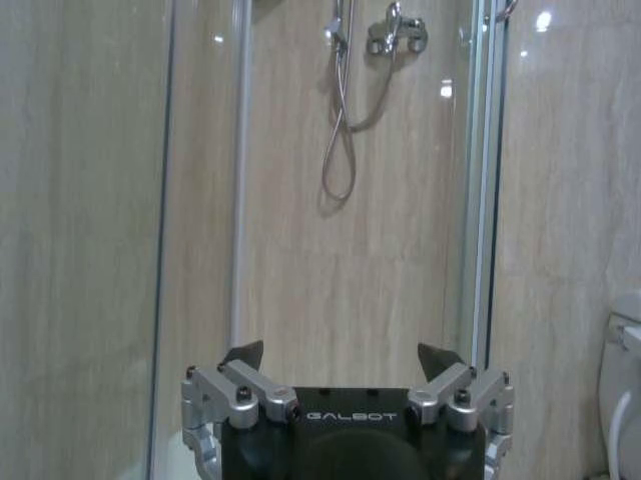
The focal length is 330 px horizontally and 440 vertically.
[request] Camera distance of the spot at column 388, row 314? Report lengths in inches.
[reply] 42.2 inches
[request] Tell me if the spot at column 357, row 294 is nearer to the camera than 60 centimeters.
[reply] Nope
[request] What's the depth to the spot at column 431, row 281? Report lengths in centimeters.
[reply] 104.9 centimeters
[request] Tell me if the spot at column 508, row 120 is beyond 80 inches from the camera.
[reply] Nope
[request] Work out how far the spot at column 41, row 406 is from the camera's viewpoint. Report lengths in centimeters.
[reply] 57.6 centimeters
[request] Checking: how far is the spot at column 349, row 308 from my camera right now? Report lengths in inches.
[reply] 43.4 inches
